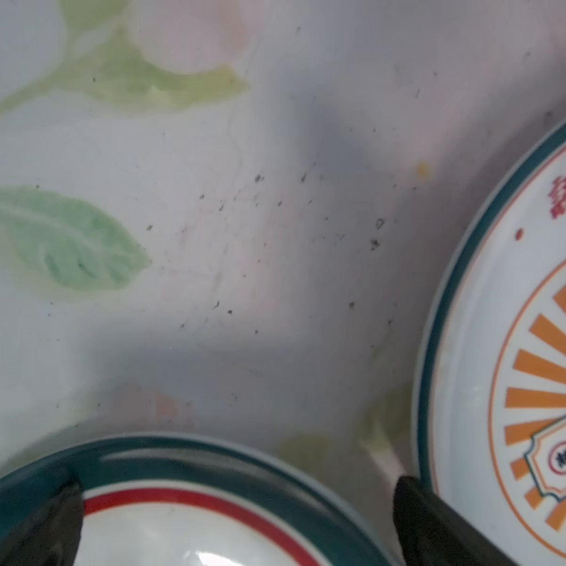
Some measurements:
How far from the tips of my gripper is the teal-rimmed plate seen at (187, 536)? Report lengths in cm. 2.6 cm
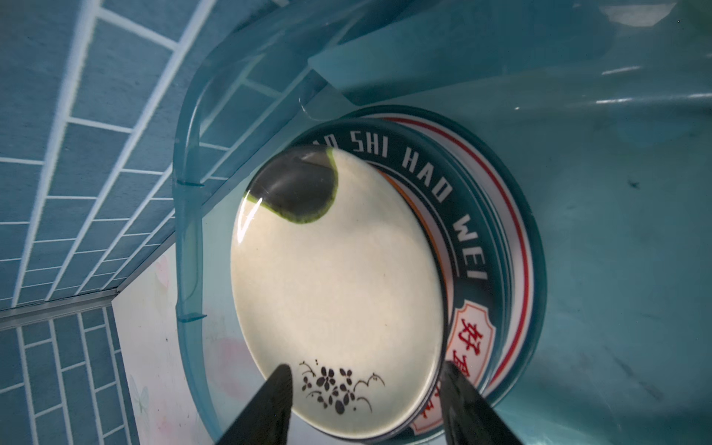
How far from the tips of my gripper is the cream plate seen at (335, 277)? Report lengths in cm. 6.0 cm
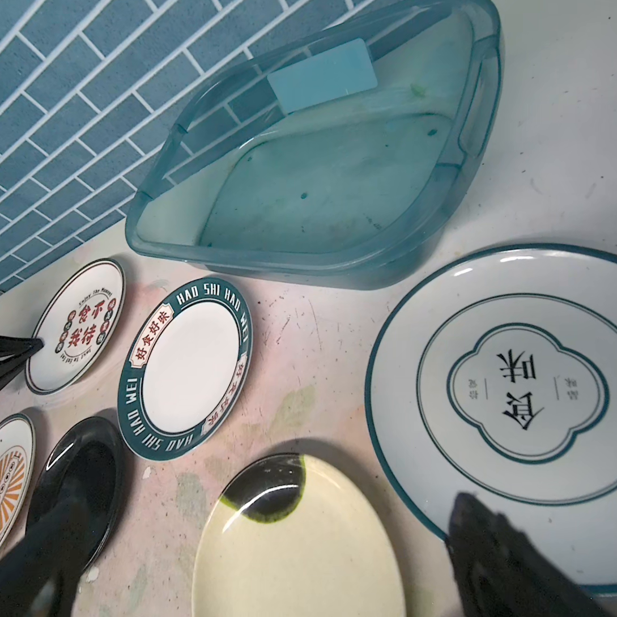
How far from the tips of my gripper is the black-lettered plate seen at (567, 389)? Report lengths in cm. 22.5 cm
